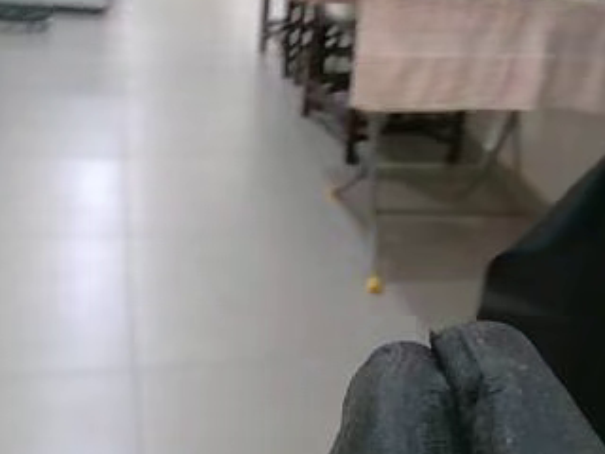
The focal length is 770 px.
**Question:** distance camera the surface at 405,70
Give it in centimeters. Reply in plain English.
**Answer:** The distance between the lens and the surface at 405,70 is 130.5 centimeters.

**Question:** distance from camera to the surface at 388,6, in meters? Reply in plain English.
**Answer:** The range from the camera to the surface at 388,6 is 1.256 meters.

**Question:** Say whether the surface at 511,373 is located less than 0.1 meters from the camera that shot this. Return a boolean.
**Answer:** true

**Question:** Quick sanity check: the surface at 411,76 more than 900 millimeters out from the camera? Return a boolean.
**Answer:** true

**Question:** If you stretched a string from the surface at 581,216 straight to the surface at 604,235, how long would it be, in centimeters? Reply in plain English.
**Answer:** In the real scene, the surface at 581,216 and the surface at 604,235 are separated by 2.3 centimeters, point to point.

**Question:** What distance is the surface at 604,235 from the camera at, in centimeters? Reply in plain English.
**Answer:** From where the picture was taken, the surface at 604,235 is about 58.3 centimeters away.

